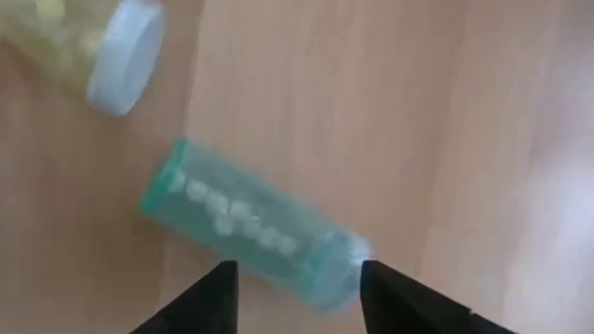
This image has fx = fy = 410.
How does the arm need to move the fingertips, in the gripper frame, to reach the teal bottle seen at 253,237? Left: 12 millimeters, up: 12 millimeters, forward: 7 millimeters
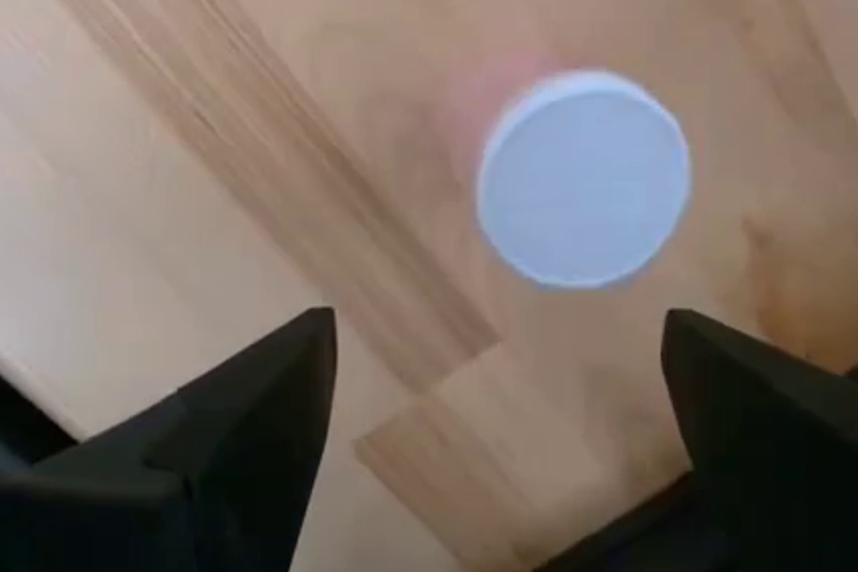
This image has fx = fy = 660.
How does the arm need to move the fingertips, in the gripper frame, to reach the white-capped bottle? Right: 5 millimeters, up: 33 millimeters, back: 21 millimeters
